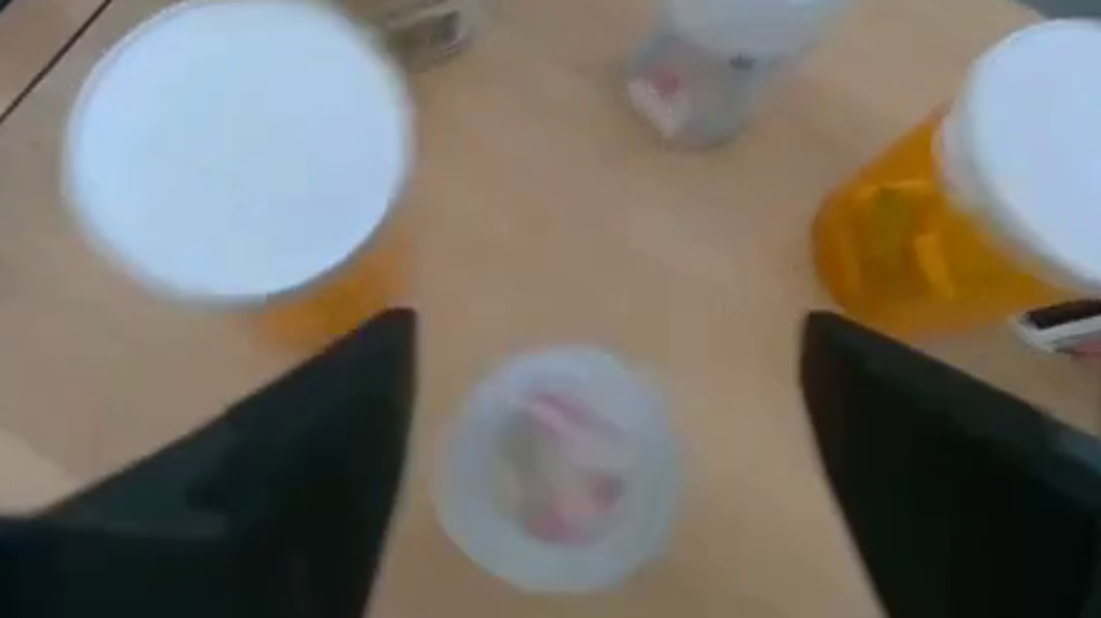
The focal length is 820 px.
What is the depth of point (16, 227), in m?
0.310
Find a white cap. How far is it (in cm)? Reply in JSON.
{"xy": [237, 151], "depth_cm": 10.9}
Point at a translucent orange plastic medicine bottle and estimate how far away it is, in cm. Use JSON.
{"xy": [1054, 194], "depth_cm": 12.8}
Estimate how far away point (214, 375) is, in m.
0.301
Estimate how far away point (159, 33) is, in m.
0.113
